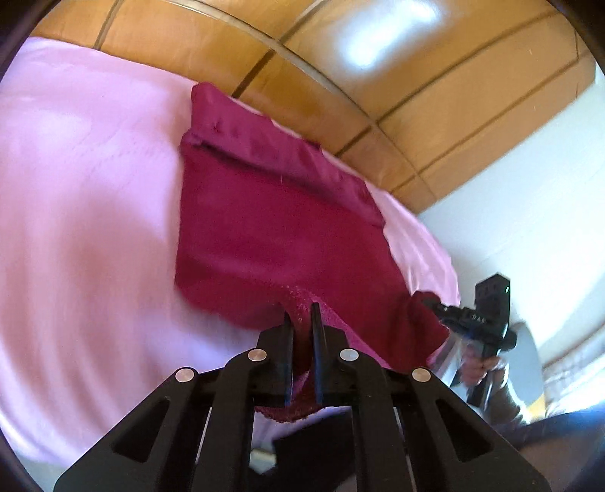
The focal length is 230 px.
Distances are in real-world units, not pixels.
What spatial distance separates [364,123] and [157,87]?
54.1cm

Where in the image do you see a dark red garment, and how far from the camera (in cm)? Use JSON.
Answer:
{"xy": [272, 227], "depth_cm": 25.2}

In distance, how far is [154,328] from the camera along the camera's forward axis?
13.0 cm

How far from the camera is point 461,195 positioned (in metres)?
1.026

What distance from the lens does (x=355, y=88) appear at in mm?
465

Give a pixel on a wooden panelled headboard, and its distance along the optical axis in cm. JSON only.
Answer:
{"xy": [340, 76], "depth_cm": 42.7}

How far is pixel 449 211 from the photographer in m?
1.080

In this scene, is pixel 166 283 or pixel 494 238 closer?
pixel 166 283

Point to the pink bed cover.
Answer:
(83,197)

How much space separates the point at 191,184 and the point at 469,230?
127.2cm

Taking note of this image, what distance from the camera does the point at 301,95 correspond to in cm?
45.9

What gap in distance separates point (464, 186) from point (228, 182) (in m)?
1.266

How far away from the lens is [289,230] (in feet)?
0.873

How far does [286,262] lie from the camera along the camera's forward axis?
0.774 ft

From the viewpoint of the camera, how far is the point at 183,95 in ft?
0.941

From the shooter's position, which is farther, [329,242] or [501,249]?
[501,249]

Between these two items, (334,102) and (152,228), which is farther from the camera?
(334,102)

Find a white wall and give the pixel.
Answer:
[529,212]

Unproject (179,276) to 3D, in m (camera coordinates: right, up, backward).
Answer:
(-0.096, -0.019, -0.162)

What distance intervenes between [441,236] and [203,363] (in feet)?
4.223

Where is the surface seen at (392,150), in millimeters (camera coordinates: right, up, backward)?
(311, 352, -709)
